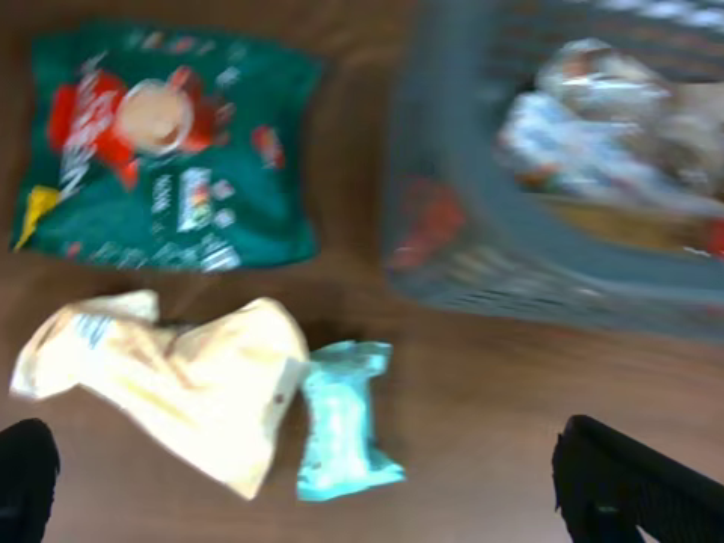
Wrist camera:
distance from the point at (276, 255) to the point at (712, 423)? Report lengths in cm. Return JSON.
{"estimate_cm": 44.0}
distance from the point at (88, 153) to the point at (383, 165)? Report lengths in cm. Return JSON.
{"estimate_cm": 26.0}
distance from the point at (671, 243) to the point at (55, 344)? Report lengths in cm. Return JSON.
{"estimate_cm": 47.0}
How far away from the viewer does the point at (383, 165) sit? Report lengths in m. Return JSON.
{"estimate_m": 0.478}
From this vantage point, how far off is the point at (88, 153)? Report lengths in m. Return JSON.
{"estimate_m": 0.348}
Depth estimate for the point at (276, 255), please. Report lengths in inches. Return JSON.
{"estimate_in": 15.7}
